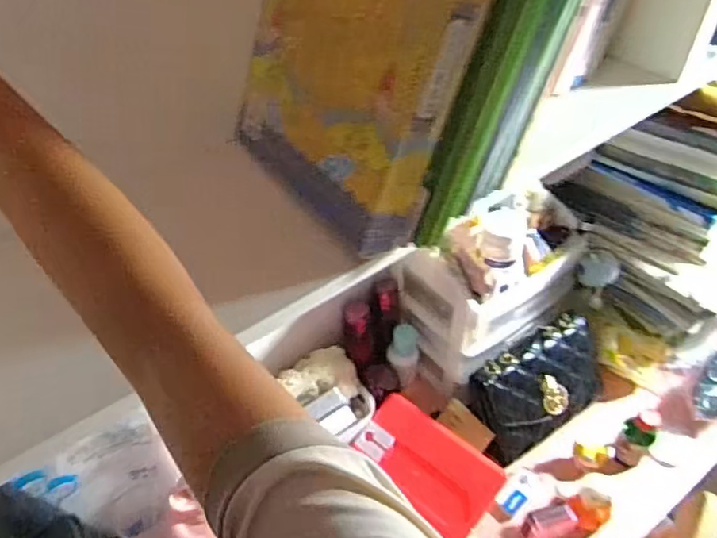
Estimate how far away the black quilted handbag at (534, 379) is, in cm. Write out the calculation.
Edge pixels: (478, 419), (594, 333)
Actual span ≈ 20.9 cm
Apparent span = √((594 − 478)² + (419 − 333)²) = 144 px
Focal length ≈ 600 px
Distance from the camera = focal length × actual span / apparent span = 600 × 20.9 / 144 = 87.1 cm
